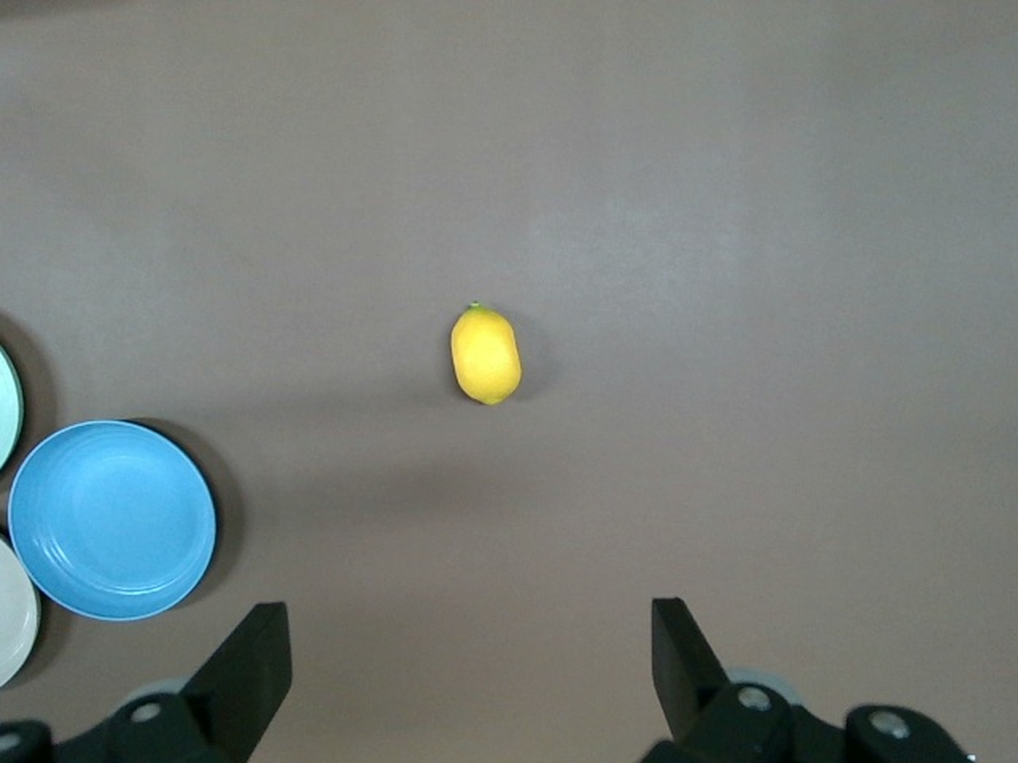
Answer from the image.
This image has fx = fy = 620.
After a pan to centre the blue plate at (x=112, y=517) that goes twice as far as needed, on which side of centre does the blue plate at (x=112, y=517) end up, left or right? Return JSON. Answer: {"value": "right"}
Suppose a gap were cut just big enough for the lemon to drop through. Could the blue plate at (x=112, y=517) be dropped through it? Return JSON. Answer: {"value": "no"}
